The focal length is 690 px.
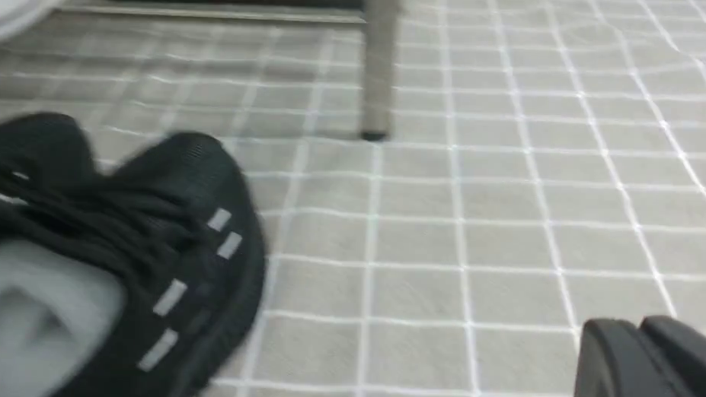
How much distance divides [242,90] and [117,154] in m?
0.112

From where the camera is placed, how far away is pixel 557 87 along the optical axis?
1.730 ft

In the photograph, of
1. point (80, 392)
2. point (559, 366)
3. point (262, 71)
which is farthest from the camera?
point (262, 71)

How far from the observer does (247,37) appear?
0.586 metres

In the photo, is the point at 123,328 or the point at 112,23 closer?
the point at 123,328

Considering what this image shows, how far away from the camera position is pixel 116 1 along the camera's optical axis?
0.647 metres

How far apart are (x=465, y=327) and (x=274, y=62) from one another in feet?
0.987

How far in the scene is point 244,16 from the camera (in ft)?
2.029

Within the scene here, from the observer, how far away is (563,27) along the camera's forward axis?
618 mm

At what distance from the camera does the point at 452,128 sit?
478mm

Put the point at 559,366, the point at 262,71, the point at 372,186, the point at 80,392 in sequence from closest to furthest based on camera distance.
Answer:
the point at 80,392 < the point at 559,366 < the point at 372,186 < the point at 262,71

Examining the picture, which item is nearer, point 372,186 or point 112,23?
point 372,186

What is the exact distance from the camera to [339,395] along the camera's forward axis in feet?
0.971

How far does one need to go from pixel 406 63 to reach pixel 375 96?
5.10 inches

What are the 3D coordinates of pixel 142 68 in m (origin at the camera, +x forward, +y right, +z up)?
(0.537, -0.163, 0.100)

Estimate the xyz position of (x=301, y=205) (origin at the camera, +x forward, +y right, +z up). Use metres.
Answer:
(0.404, -0.030, -0.004)

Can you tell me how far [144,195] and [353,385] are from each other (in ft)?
0.395

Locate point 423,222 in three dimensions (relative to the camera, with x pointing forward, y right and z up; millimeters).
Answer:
(394, 41, -14)

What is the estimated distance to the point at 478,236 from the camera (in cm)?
38.3

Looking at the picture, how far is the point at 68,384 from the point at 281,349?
126 mm

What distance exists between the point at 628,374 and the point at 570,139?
0.396m

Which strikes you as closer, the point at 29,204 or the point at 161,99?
the point at 29,204

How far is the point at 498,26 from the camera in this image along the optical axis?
2.040 ft
